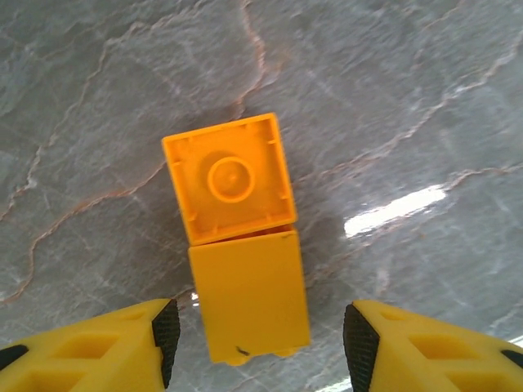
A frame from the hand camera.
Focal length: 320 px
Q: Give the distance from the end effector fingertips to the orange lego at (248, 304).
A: About 0.5 centimetres straight-line.
